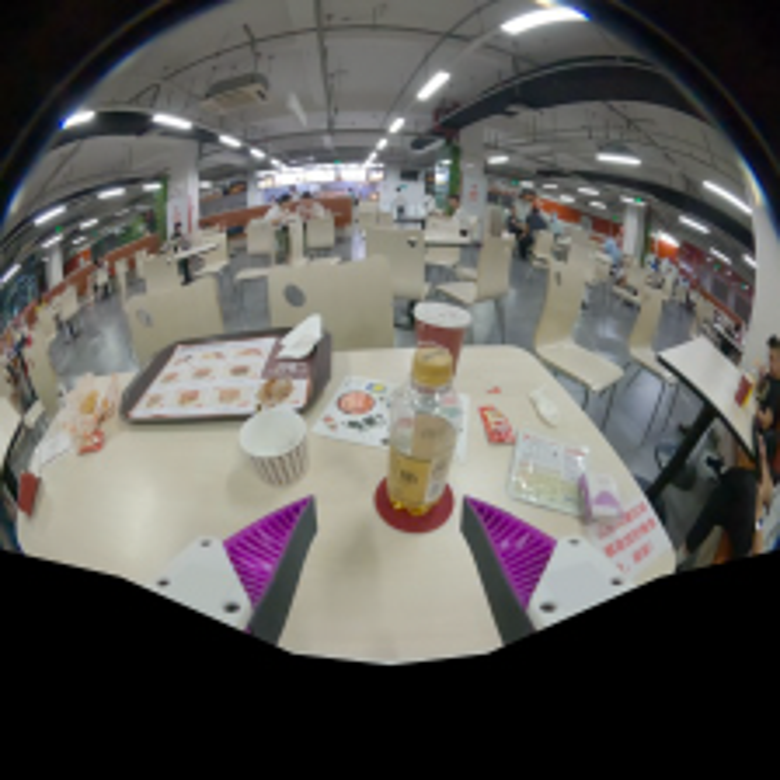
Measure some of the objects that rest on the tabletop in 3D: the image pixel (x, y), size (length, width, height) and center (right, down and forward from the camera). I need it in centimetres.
1. striped paper cup: [276, 437]; [8.2, 7.7, 5.7]; [-13.4, 7.1, 34.3] cm

